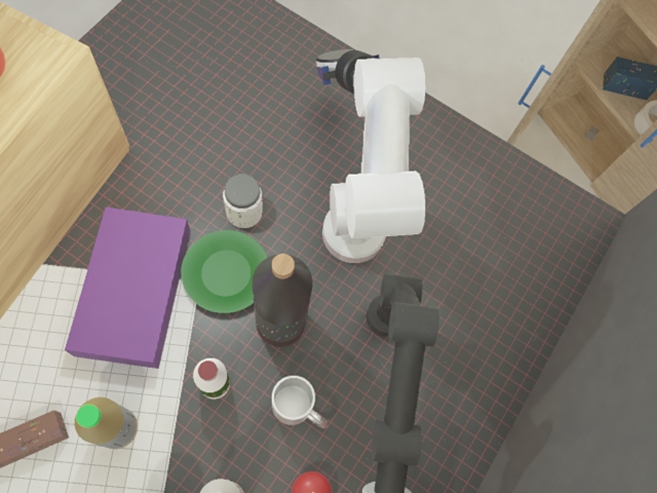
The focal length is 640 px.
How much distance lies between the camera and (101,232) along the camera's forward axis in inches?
43.90

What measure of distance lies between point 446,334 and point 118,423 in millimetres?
573

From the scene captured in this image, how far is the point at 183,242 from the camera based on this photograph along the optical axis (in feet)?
3.730

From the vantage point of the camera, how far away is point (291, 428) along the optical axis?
1.077m

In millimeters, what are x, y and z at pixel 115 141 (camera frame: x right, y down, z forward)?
(-389, -192, 1171)

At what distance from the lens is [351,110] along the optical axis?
131.3 cm

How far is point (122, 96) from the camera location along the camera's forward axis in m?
1.282

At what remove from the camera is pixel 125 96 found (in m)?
1.282

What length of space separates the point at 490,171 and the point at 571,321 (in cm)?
33.6

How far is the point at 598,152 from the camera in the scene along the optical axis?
210.2 cm

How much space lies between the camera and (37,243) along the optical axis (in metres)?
1.094

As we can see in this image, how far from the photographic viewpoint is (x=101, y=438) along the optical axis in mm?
918

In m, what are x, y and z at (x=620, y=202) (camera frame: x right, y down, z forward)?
(0.908, -0.135, 1.980)

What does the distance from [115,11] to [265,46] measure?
1.065ft

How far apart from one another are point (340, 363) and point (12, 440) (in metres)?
0.536

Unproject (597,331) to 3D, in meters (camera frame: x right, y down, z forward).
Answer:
(0.419, 0.132, 0.990)

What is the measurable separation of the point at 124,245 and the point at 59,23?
137.9 cm
